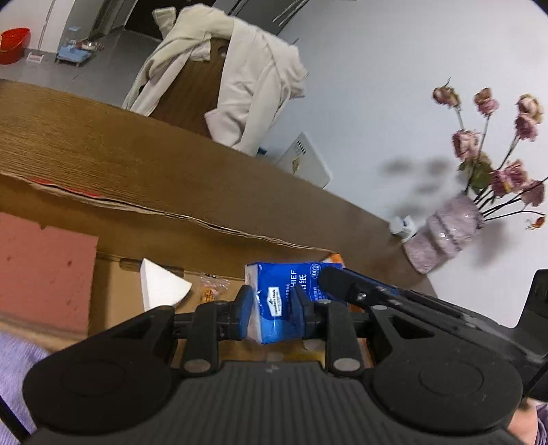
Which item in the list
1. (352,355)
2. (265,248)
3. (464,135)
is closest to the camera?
(352,355)

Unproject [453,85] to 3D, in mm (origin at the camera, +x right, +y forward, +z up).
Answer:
(661, 654, 523)

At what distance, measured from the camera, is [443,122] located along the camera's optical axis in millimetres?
692

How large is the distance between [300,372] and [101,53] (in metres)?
3.18

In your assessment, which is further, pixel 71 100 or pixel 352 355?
pixel 71 100

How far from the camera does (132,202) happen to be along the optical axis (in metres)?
0.23

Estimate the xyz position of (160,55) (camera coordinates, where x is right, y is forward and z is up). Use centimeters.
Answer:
(-34.5, 59.4, 52.9)

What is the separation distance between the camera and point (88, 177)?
0.676 ft

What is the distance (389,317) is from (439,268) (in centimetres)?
71.3

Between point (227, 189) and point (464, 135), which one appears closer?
point (227, 189)

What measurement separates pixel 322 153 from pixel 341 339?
1.20 m

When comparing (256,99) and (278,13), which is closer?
(256,99)

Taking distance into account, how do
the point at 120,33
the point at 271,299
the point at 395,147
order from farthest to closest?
1. the point at 120,33
2. the point at 395,147
3. the point at 271,299

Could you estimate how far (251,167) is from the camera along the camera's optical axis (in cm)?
40.9

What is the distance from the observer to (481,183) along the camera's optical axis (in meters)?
0.47

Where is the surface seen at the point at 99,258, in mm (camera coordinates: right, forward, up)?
(-137, 168, -24)

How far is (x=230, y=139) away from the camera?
84.0 cm

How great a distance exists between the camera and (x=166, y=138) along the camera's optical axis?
0.32 meters

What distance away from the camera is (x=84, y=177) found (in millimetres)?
202

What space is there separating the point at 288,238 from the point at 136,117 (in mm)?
285

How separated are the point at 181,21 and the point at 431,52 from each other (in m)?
0.98

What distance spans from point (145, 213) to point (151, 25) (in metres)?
4.45

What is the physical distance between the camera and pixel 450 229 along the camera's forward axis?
52.9cm
